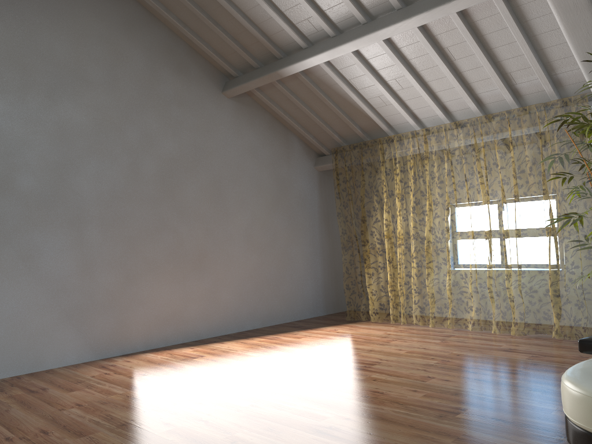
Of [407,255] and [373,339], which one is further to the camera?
[407,255]

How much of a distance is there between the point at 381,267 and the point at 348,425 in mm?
14038

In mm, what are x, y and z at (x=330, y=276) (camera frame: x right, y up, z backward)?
(558, -886, -8317)

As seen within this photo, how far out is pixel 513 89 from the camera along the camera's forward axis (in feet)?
18.9

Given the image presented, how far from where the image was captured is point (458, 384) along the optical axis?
13.0 ft

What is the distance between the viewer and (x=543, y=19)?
15.8ft

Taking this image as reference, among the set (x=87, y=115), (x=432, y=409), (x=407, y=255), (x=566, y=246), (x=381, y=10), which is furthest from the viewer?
(x=407, y=255)

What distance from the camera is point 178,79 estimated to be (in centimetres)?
649

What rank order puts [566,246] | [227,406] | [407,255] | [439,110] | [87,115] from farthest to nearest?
[407,255]
[566,246]
[439,110]
[87,115]
[227,406]

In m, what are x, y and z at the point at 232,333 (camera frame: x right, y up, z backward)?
(-0.85, -1.48, -6.84)

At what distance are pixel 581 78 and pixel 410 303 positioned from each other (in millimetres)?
11223

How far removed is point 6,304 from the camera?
4.94 meters

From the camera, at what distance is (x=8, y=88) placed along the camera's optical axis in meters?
5.08

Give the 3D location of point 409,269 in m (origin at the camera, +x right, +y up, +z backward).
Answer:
(3.57, -1.49, -16.20)

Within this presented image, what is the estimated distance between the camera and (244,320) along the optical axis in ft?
23.0

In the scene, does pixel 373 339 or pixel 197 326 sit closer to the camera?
pixel 373 339

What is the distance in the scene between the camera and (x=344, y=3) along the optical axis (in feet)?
17.4

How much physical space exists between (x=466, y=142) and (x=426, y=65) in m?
9.18

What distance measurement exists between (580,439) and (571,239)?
10441 mm

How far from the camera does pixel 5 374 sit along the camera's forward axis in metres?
4.89

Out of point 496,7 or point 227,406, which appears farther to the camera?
point 496,7

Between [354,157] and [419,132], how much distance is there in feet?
9.43

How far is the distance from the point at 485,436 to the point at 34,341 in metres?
4.27
